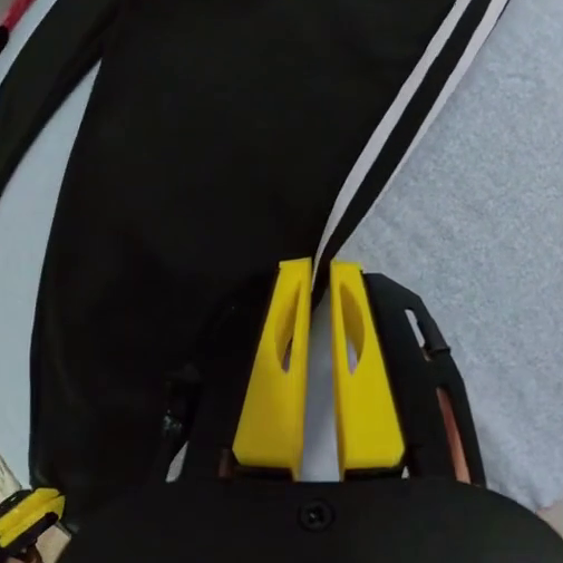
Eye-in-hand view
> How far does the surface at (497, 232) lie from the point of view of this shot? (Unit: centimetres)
around 13.7 cm
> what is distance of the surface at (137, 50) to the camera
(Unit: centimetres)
around 19.7 cm
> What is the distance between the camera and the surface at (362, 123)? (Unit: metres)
around 0.152 m
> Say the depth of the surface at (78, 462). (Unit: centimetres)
around 25.2 cm
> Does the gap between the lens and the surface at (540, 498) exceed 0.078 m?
yes
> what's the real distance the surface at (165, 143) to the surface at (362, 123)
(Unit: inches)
around 5.1 in
